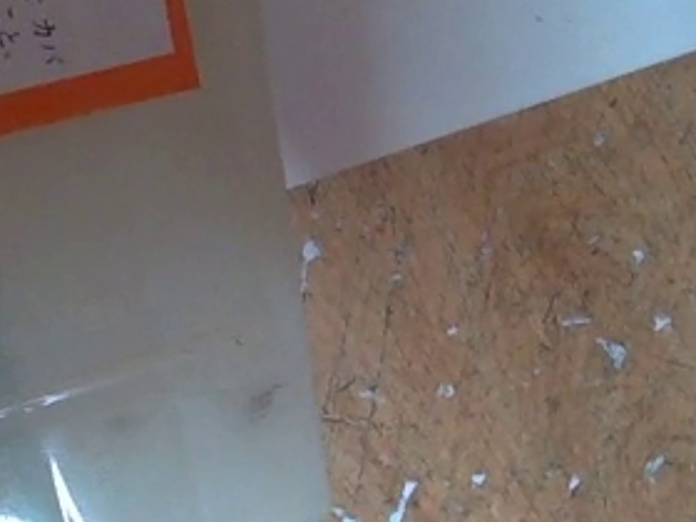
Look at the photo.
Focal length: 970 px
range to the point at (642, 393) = 18.0 cm
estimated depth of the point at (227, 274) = 10.0 cm
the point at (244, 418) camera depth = 10.6 cm
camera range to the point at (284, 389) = 10.7 cm
